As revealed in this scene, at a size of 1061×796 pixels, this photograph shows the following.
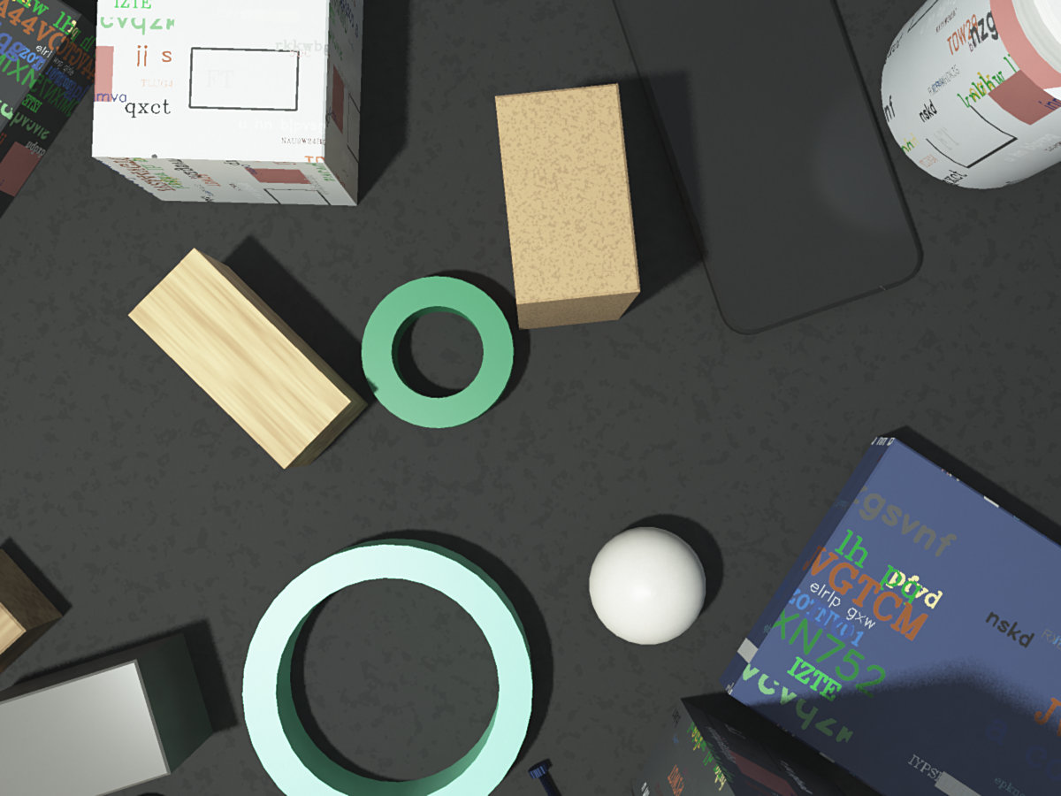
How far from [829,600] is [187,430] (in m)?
0.23

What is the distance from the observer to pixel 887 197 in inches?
16.62

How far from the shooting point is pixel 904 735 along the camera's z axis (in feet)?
1.31

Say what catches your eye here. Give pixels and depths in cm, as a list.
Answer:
- box (568, 205): 34.2 cm

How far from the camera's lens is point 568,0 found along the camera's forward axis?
0.43 m

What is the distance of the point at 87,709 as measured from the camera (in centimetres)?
37.3

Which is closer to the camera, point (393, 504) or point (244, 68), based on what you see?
point (244, 68)

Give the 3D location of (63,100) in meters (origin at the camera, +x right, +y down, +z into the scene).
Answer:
(-0.166, -0.105, 0.419)

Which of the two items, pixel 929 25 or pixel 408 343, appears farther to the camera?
pixel 408 343

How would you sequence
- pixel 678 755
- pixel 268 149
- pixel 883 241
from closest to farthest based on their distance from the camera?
1. pixel 268 149
2. pixel 678 755
3. pixel 883 241

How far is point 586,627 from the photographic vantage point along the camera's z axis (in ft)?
1.40

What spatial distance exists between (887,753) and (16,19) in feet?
1.26

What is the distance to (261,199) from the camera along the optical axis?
422 millimetres

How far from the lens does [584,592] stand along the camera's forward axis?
42.6 centimetres

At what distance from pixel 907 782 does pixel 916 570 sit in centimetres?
7.1

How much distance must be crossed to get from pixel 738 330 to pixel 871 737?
0.15m

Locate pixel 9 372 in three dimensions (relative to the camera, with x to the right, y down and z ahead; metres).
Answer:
(-0.189, -0.009, 0.428)

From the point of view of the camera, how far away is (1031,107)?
33.8cm
